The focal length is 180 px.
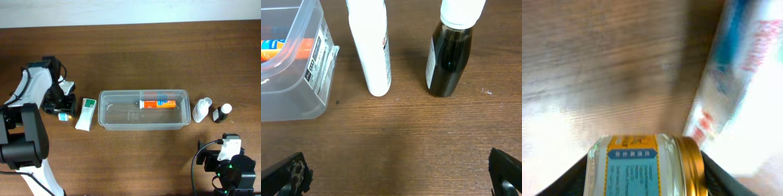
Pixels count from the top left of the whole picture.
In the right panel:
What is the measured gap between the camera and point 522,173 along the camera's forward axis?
14.3 cm

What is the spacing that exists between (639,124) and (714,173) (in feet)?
0.219

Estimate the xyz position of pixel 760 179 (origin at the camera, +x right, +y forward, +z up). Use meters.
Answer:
(0.125, 0.205, -0.095)

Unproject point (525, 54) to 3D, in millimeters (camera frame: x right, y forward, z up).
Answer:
(-64, 87, 22)

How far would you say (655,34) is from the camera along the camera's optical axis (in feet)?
0.295

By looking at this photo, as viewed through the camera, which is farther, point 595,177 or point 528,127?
point 528,127

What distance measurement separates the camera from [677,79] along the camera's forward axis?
108mm

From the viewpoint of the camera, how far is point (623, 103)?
11.4 cm

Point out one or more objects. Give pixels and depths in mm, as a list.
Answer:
- gold-lidded jar (644, 166): 66 mm

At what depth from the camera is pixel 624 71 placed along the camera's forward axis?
100mm

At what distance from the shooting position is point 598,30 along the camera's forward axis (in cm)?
8.5

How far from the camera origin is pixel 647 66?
100 mm

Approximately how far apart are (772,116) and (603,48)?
0.134 meters

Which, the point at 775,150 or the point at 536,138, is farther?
the point at 775,150

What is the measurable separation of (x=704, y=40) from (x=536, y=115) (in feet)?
0.363

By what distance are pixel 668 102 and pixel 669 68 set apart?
25 mm

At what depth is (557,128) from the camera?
119mm
